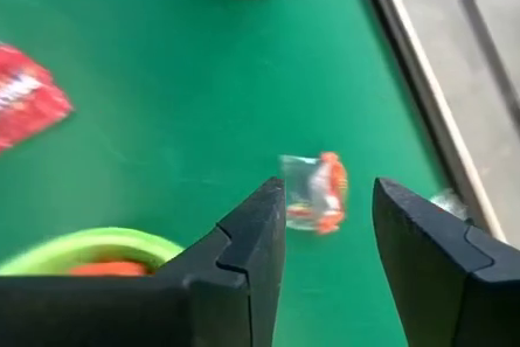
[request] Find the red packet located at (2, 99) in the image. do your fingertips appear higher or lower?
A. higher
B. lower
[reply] B
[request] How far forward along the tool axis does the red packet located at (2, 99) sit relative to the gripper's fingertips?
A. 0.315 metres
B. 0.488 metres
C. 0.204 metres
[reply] C
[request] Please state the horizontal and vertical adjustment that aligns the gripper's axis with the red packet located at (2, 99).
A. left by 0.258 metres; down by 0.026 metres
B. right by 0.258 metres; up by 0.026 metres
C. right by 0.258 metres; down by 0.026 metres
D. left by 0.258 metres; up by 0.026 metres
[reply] A
